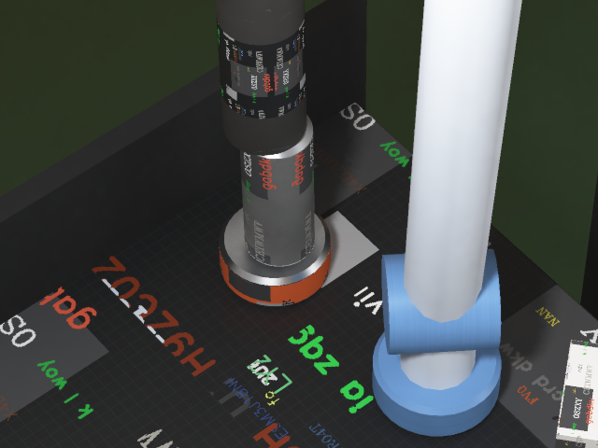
Give the 3D distance separating the spot at (266, 299) and the spot at (72, 157). Use m. No need to be exact.

0.2 meters

Give the 3D distance separating the spot at (400, 245) and the spot at (486, 395). Use m. No need to be exact.

0.2 meters

Give the 3D distance separating the can seen at (279, 203) and the spot at (154, 438). Use m. No need to be exact.

0.2 meters

Could you estimate how far the can seen at (279, 203) is from the camera? Use m. No need to be exact.

1.7 meters

At what distance from the camera does the spot at (72, 157) appear? Use m. No need to be exact.

1.8 meters

the depth at the spot at (154, 438)? Use m. No need to be exact.

1.7 meters

